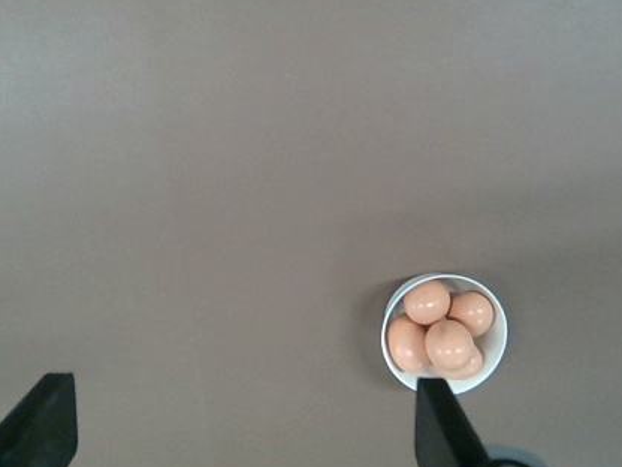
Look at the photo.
**Question:** Do we move right or left to line up with the bowl @ 492,342?
**Answer:** right

**Question:** Distance from the jaw tips to the orange-brown egg @ 402,337 along the approach axis (millimeters)?
**Answer:** 357 mm

**Question:** How far to the side of the end effector does the orange-brown egg @ 402,337 lie (millimeters)?
**Answer:** right: 119 mm

**Question:** how far ahead along the gripper direction is the bowl @ 492,342
(Unit: millimeters)
**Answer:** 357 mm

